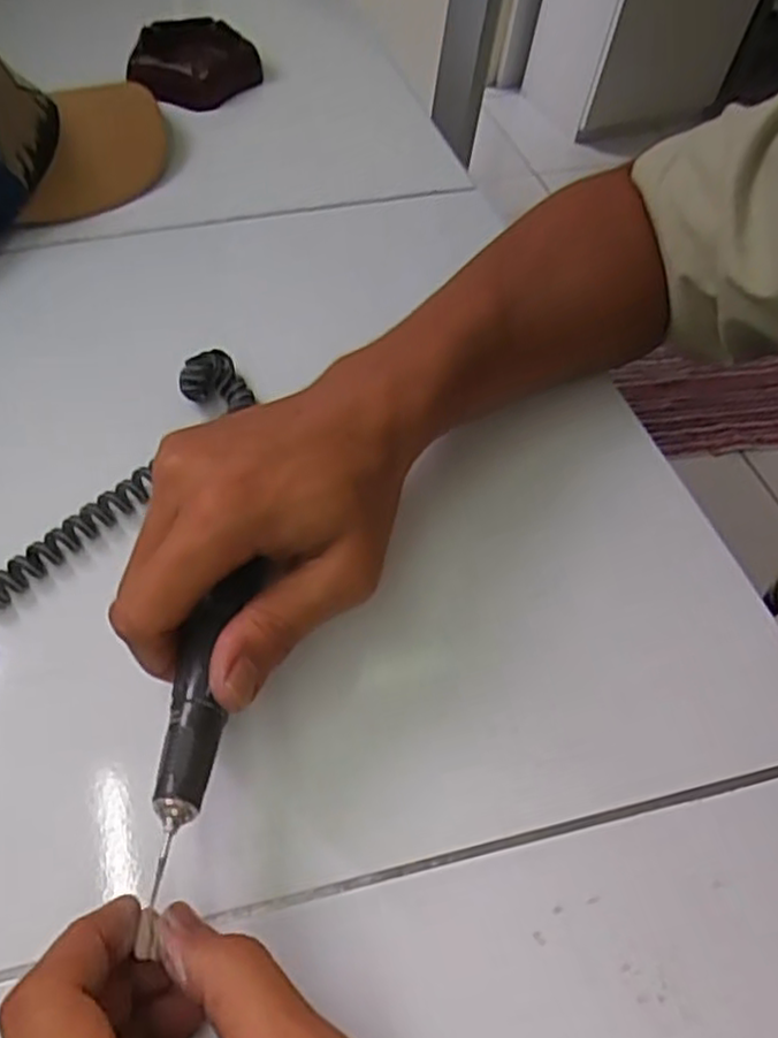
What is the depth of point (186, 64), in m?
0.60
